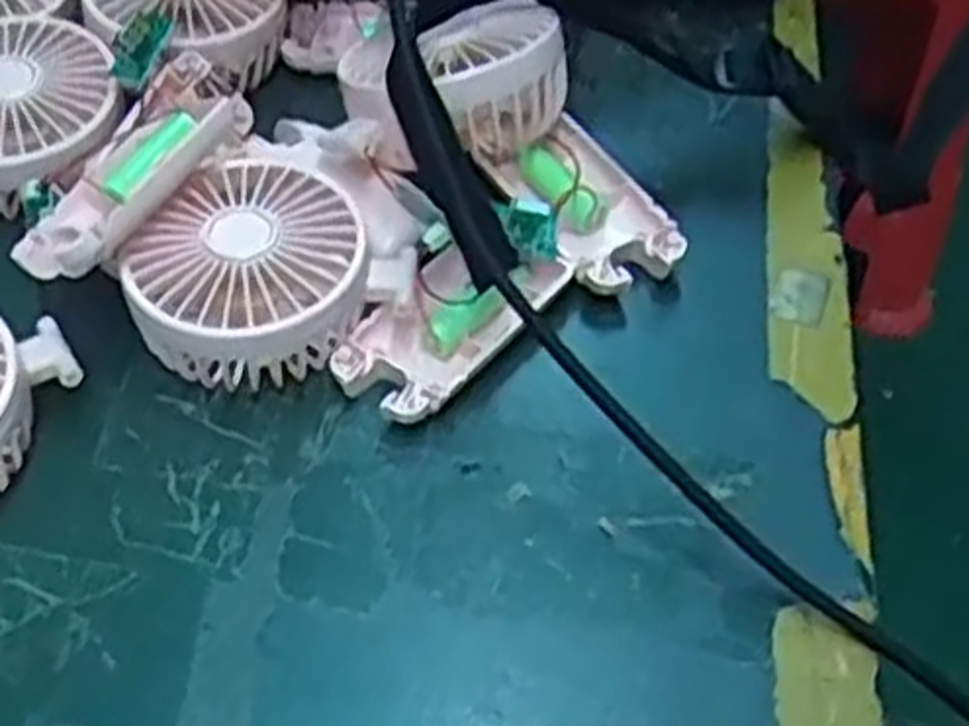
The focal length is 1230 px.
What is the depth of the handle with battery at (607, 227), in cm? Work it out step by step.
Edge pixels: (539, 138), (662, 281)
True size ≈ 7.1 cm
Size in pixels = √((662 - 539)² + (281 - 138)²) = 189 px
Distance = focal length · true size / size in pixels = 1230 · 7.1 / 189 = 46.2 cm
